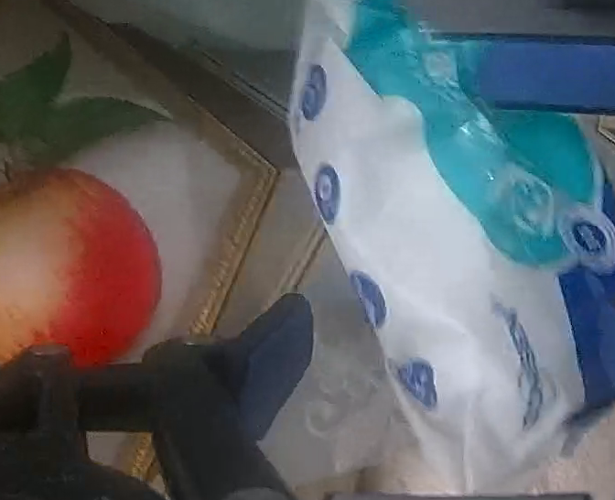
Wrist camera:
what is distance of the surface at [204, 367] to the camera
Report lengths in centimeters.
10.0

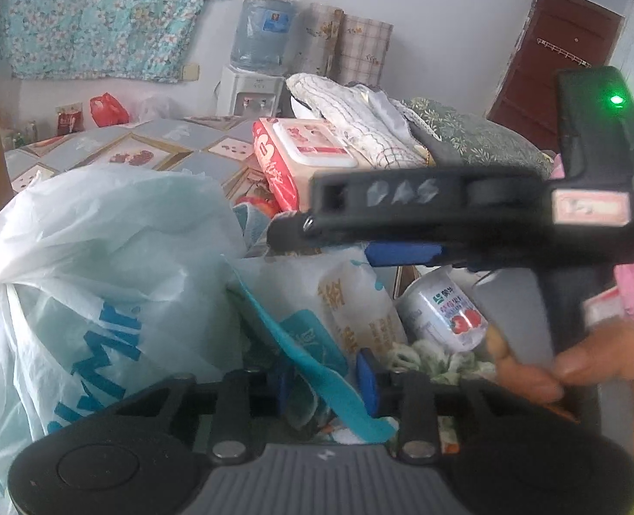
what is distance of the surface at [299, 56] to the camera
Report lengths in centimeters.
149.1

